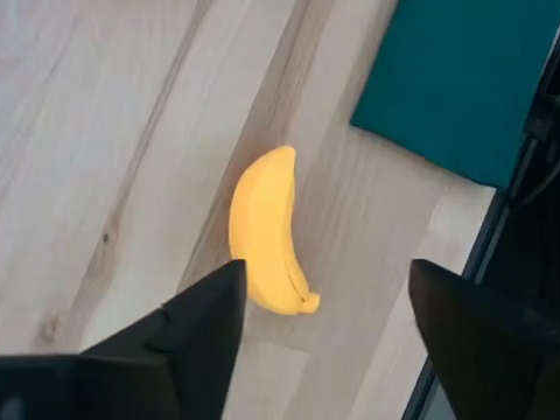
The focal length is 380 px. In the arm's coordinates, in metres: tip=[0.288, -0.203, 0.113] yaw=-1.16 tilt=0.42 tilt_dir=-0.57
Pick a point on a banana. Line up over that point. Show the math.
Banana: pixel (268, 231)
Spot straight below the gripper: (254, 229)
Error right in the picture ≈ 0.007 m
Error up in the picture ≈ -0.001 m
Picture right, in the arm's axes = (cos(yaw), sin(yaw)) = (cos(-1.16), sin(-1.16)) = (0.399, -0.917)
Picture up, in the arm's axes = (-sin(yaw), cos(yaw)) = (0.917, 0.399)
Move = error right × picture right + error up × picture up = 0.007 × (0.399, -0.917) + (-0.001) × (0.917, 0.399) = (0.002, -0.007) m
Goal = tip + move = (0.288, -0.203) + (0.002, -0.007) = (0.290, -0.210) m
Length of the move = √(0.002² + (-0.007)²) = 0.007 m
Already lined up (within 0.02 m)? 0.007 < 0.02, so yes
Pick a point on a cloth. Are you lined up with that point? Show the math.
Cloth: pixel (457, 81)
Spot straight below the gripper: (254, 229)
Error right in the picture ≈ 0.140 m
Error up in the picture ≈ 0.088 m
Picture right, in the arm's axes = (cos(yaw), sin(yaw)) = (cos(-1.16), sin(-1.16)) = (0.399, -0.917)
Picture up, in the arm's axes = (-sin(yaw), cos(yaw)) = (0.917, 0.399)
Move = error right × picture right + error up × picture up = 0.140 × (0.399, -0.917) + 0.088 × (0.917, 0.399) = (0.137, -0.093) m
Goal = tip + move = (0.288, -0.203) + (0.137, -0.093) = (0.425, -0.296) m
Length of the move = √(0.137² + (-0.093)²) = 0.166 m
Lined up (within 0.02 m)? 0.166 ≥ 0.02, so no
